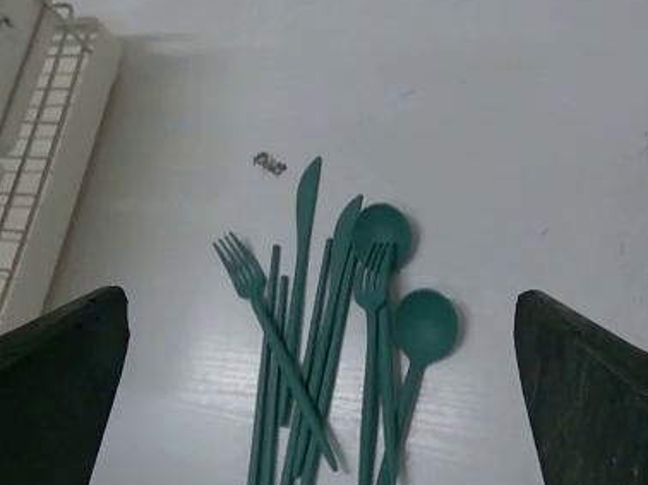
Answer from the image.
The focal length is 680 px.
> Sideways distance, fingertips to the teal utensil at pixel (247, 276)?
1) left: 6.4 cm
2) right: 6.4 cm
1
> Would a move to the left bring the gripper in line with the knife at pixel (307, 185)?
1) Yes
2) No
1
> How much reach is still needed along the approach axis to get level with the knife at pixel (307, 185)?
1) 24.9 cm
2) 38.8 cm
3) 60.3 cm
1
